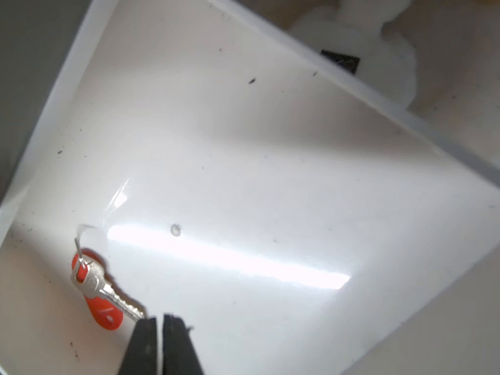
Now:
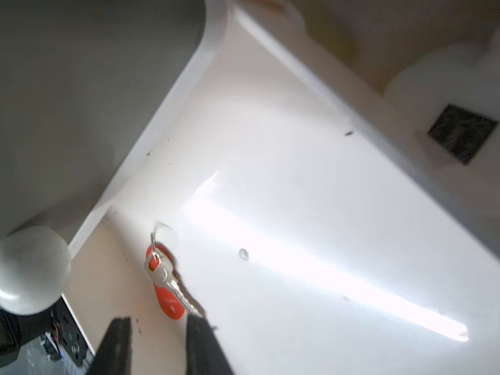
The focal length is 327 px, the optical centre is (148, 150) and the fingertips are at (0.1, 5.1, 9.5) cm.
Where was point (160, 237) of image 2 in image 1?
[85, 241]
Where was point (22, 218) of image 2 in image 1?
out of view
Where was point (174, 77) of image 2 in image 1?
[80, 16]
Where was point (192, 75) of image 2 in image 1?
[99, 17]
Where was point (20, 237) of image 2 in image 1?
out of view
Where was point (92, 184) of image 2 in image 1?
out of view
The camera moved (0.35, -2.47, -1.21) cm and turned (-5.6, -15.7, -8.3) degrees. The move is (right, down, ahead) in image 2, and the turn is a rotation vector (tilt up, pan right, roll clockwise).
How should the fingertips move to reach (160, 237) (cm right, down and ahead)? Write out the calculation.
Match in image 1: (85, 241)
Lens distortion: small
Without the rotation = (85, 241) rotated by (5.6, 15.7, 8.3) degrees = (166, 203)
Disparity in y = 203 - 237 = -34 px
Pixels from centre = 203 - 150 = 53 px
Depth = (focal length * move down - pixels from centre * move ahead) / disparity = (327 * (-2.47) - 53 * (-1.21)) / (-34) = (-807.69 - (-64.13)) / (-34) = -743.56 / (-34) = 21.9 cm
Right of the camera ≈ 0.8 cm
Down from the camera ≈ 5.4 cm
From the fingertips = (right, down, depth) - fingertips = (0.8, 5.4, 21.9) - (0.1, 5.1, 9.5) = (0.7, 0.3, 12.4) cm
Would the fingertips close on that exact spot? no
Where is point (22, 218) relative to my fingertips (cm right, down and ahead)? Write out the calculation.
Match in image 1: out of view, so can't triangulate
Estimated depth ≈ 11.5 cm
Right of the camera = (x - centre x) * depth / focal length = (22 - 148) * 11.5 / 327 = -4.4 cm
Down from the camera = (y - centre y) * depth / focal length = (218 - 150) * 11.5 / 327 = 2.4 cm
From the fingertips = (right, down, depth) - fingertips = (-4.4, 2.4, 11.5) - (0.1, 5.1, 9.5) = (-4.5, -2.7, 2.0) cm
Would the fingertips close on that exact spot? no
